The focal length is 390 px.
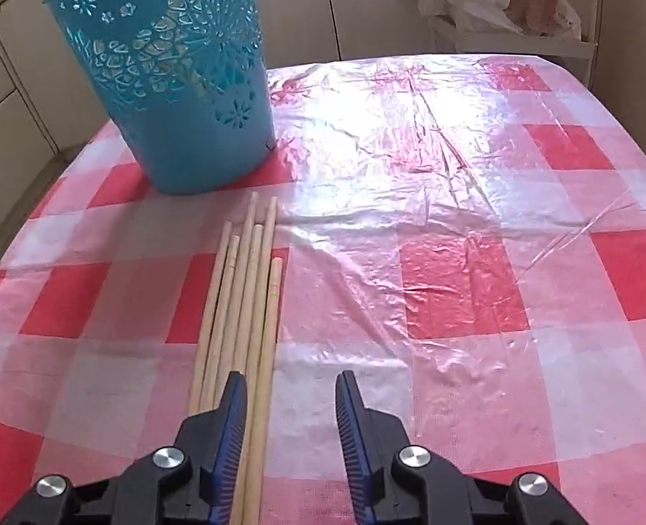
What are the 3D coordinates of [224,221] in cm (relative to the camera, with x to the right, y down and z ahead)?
(-5.8, -2.5, 22.5)

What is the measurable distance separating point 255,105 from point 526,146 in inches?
7.20

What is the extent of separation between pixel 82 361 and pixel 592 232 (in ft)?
0.924

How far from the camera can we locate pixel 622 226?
17.7 centimetres

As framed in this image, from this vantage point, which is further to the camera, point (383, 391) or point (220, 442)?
point (383, 391)

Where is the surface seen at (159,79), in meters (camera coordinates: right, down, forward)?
(-0.084, -0.099, 0.179)

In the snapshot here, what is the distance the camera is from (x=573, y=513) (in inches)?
2.11

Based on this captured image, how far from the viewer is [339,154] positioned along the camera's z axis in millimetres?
254

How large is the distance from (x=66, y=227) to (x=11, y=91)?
1313 millimetres

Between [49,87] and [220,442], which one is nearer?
[220,442]

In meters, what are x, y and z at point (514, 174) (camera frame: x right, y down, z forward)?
(0.118, -0.055, 0.217)

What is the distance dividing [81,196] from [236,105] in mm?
161

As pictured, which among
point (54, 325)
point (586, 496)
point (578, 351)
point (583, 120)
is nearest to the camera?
point (586, 496)

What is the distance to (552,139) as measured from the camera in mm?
237

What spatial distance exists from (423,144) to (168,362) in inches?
8.04

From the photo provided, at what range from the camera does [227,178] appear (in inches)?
9.78

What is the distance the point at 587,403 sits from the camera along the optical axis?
0.122 meters

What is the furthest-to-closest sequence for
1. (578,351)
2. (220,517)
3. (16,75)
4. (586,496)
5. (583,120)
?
(16,75), (583,120), (578,351), (586,496), (220,517)

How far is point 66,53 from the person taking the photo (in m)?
0.941

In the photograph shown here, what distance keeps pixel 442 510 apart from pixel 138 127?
0.235 m

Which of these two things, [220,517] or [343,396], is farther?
[343,396]

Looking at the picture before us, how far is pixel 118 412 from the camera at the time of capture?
5.82 inches

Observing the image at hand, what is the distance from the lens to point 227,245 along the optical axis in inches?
8.24
